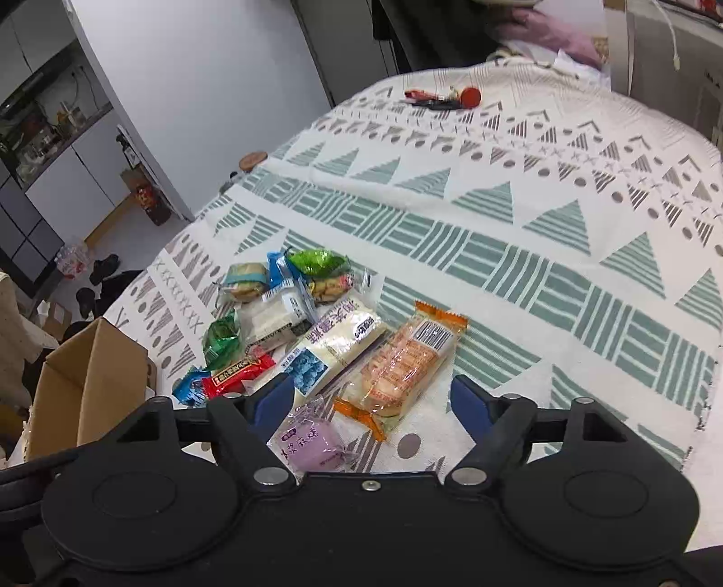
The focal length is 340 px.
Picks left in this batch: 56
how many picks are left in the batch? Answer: There are 56 picks left in the batch.
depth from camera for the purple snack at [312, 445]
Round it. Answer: 0.20 m.
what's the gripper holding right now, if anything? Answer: Nothing
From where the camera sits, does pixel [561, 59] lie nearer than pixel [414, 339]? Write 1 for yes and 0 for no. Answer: 0
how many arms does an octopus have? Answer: An octopus has eight arms.
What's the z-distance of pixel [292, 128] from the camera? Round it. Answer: 1.50 m.
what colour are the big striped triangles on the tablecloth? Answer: They're a muted green.
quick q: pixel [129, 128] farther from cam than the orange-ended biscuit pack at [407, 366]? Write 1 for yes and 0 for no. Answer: 1
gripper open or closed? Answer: The gripper is open.
